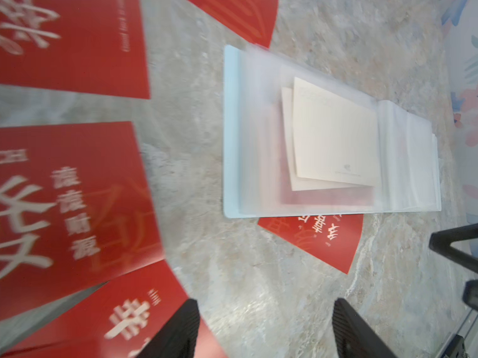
Operator: A person stands opposite the camera, facing it. Is 'reach right from the red card at (53, 43)' the right advice for getting the cream card at (336, 144)?
Robot: no
Operator: Someone who gets it right says the red card at (53, 43) is on which side of the gripper in the camera view, left or right?
Robot: left
Operator: If the gripper ignored the item closer to the image's bottom edge, which of the cream card at (336, 144) or the red card at (53, 43) would it pick?
Robot: the red card
Operator: If a robot cleared objects in order of distance from the camera, farthest first, would the cream card at (336, 144) be cleared before the red card at (53, 43)?
Robot: yes
Operator: If you swept your eyes up from the bottom edge of the picture, which of the red card at (53, 43) or the cream card at (336, 144) would you come to first?
Robot: the cream card
